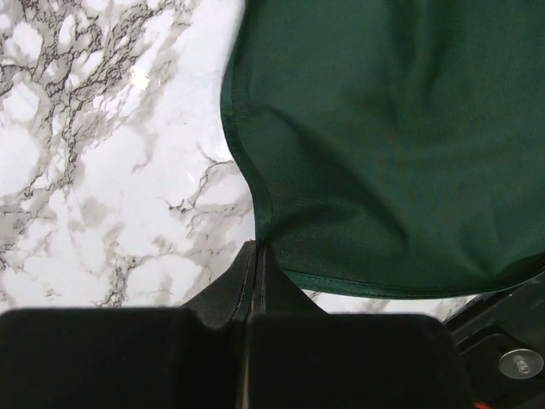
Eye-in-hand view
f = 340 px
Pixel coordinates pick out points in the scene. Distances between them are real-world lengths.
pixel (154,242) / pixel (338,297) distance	15 centimetres
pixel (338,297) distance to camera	26 centimetres
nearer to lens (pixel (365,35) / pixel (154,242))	pixel (365,35)
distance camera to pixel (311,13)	19 centimetres
